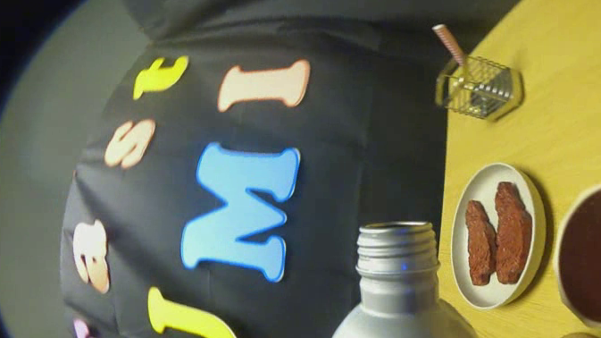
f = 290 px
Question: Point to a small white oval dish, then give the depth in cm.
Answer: (534,207), 24 centimetres

